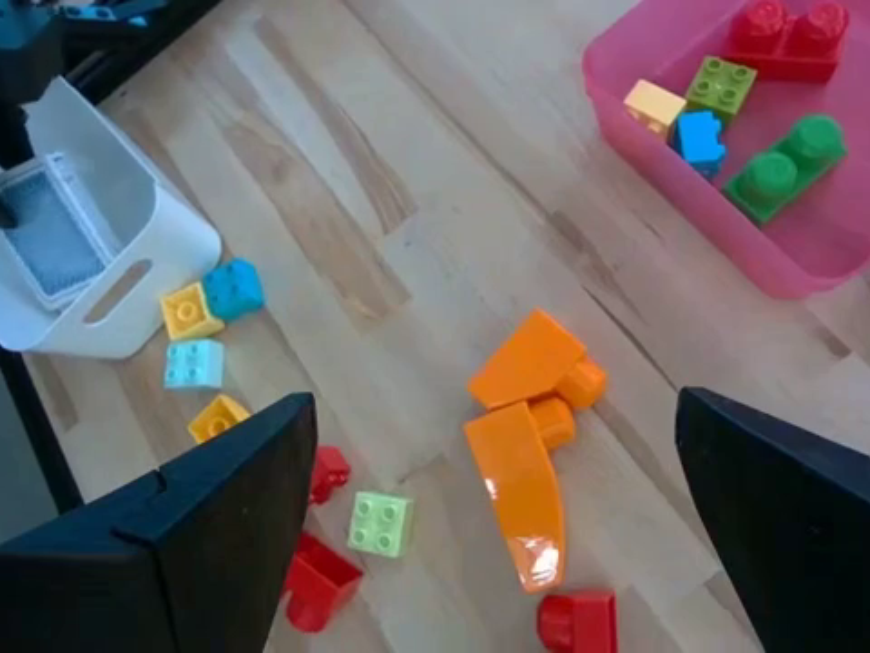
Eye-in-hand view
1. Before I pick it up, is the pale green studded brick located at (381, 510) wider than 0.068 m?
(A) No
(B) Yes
A
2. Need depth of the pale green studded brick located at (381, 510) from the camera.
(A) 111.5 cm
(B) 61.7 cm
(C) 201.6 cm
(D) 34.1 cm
D
